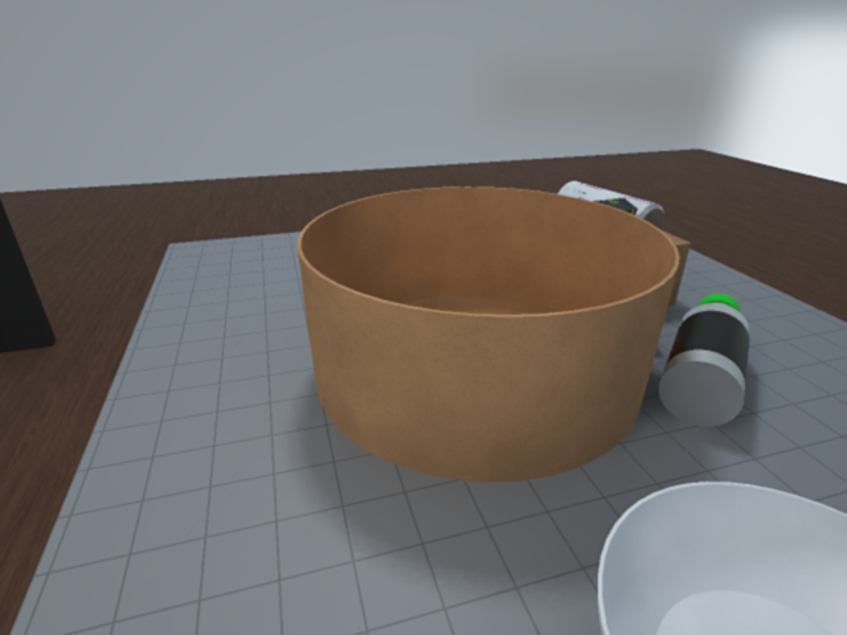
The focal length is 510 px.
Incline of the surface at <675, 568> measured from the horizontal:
45 degrees
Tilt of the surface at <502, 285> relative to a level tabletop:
89 degrees
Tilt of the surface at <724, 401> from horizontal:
90 degrees
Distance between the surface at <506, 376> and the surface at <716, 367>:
6 inches
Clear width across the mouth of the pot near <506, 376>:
9 inches
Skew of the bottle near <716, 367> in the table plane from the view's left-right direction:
59 degrees
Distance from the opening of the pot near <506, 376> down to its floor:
4 inches
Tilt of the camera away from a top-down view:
62 degrees
